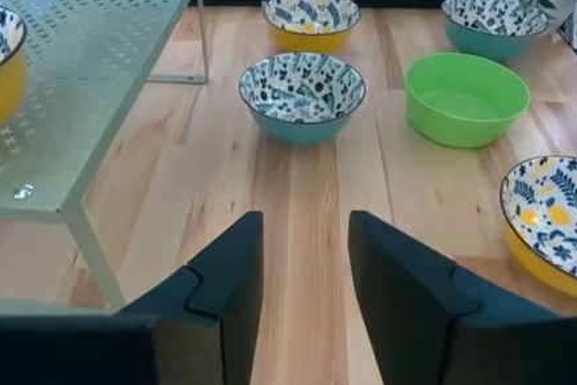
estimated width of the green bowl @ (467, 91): 11.3 centimetres
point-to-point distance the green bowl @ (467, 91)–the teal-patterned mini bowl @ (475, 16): 15.2 centimetres
